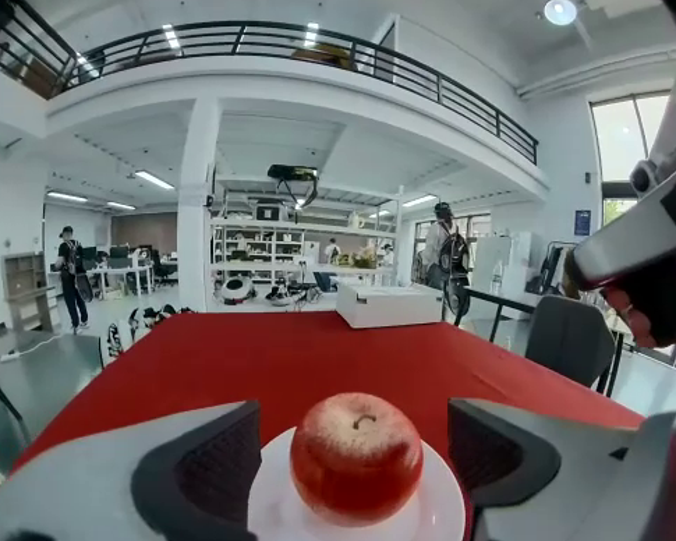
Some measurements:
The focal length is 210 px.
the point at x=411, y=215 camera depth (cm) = 552.9
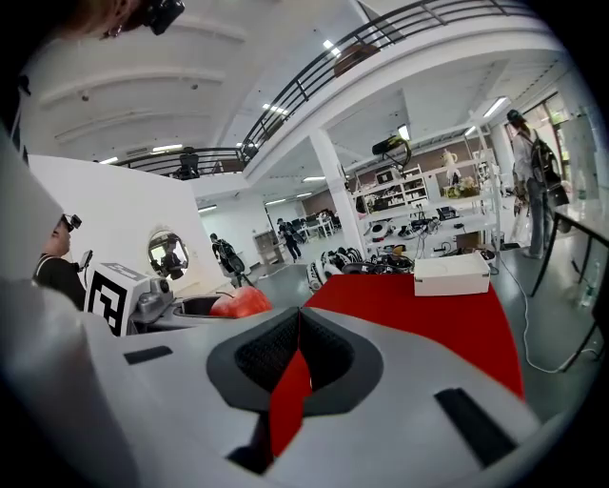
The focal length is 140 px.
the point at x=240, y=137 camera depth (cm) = 542.0
